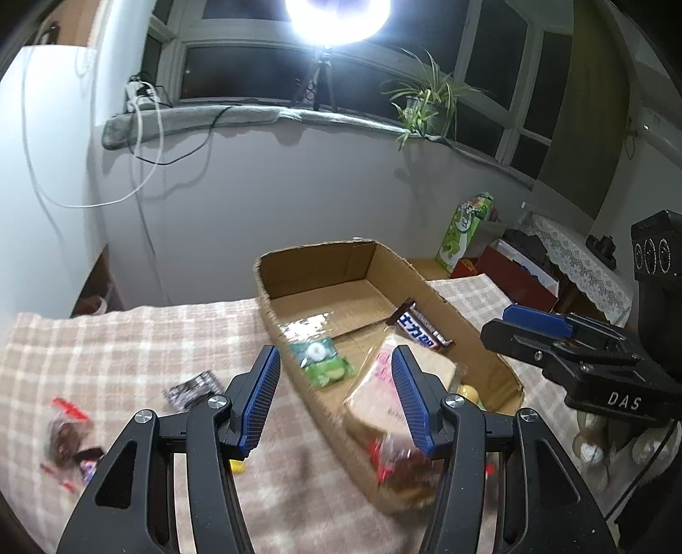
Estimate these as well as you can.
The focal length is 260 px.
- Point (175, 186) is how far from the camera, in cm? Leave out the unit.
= 49.3
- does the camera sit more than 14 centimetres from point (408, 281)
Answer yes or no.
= yes
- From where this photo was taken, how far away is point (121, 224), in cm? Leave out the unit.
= 48.2
